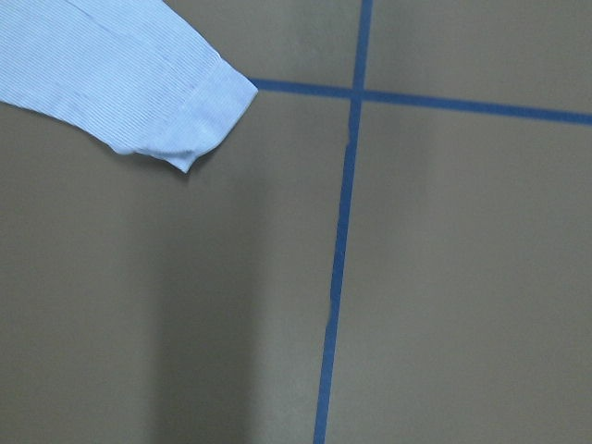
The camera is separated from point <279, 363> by 37.3 cm.
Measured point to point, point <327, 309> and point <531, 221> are 19.4 cm apart.
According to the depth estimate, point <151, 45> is 38.6 cm from the camera.
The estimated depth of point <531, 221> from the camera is 37.4 cm.
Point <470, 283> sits 37.3 cm from the camera.
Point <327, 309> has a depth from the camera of 37.4 cm.
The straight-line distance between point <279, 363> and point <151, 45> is 30.7 cm.
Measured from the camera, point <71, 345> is 37.7 cm away.
